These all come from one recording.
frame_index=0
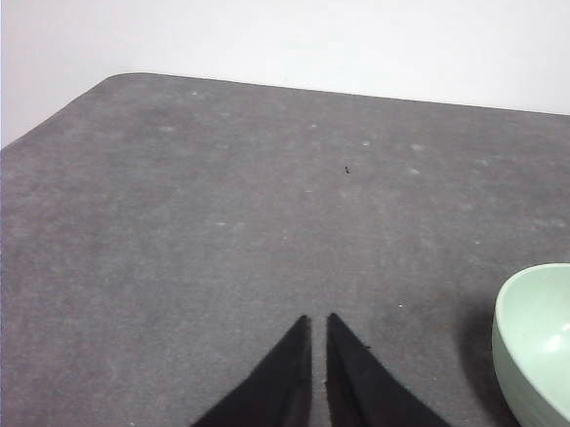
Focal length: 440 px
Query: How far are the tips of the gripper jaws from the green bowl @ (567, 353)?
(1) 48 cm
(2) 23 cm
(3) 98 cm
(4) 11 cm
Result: (2) 23 cm
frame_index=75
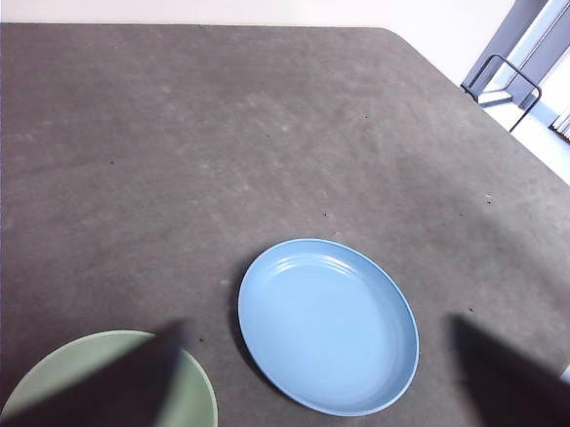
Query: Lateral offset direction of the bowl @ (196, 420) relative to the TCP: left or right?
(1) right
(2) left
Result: (2) left
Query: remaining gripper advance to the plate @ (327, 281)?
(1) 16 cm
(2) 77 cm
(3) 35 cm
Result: (3) 35 cm
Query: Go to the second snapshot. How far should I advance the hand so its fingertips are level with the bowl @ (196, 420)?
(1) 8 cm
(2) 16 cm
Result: (2) 16 cm
